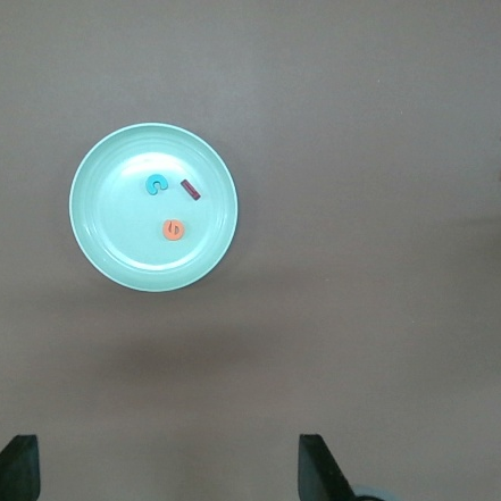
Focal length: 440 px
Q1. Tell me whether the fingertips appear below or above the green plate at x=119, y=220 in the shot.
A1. below

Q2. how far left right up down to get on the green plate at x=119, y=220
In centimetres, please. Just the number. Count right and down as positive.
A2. (-8.5, -9.8)

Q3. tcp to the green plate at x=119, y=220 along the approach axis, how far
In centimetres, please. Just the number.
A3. 38.1

